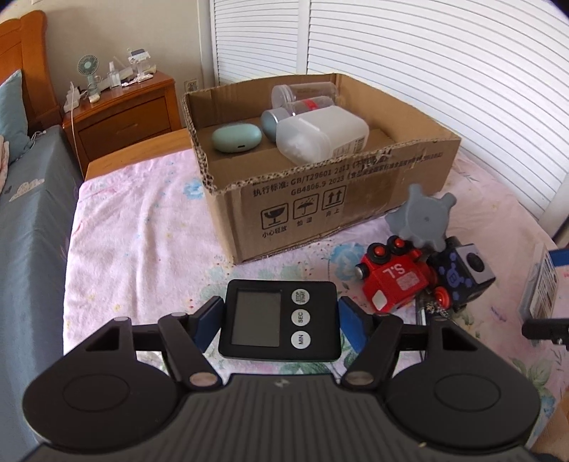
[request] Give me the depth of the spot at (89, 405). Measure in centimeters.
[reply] Around 4.0 cm.
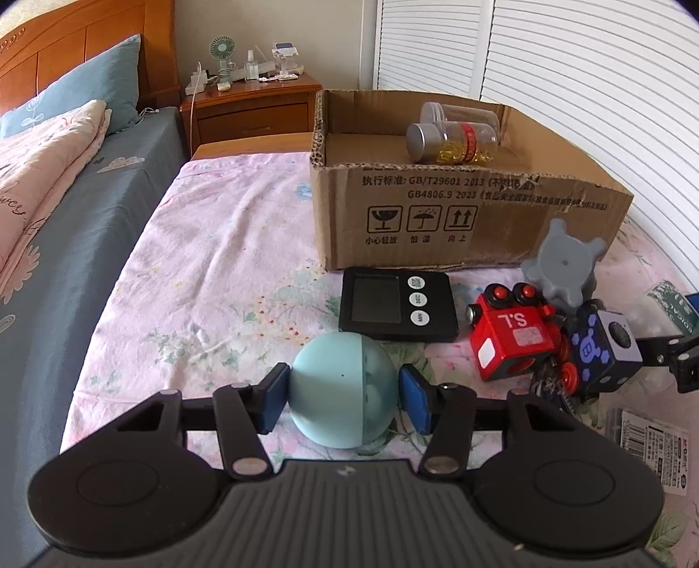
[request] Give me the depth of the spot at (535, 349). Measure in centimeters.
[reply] Around 14.5 cm.
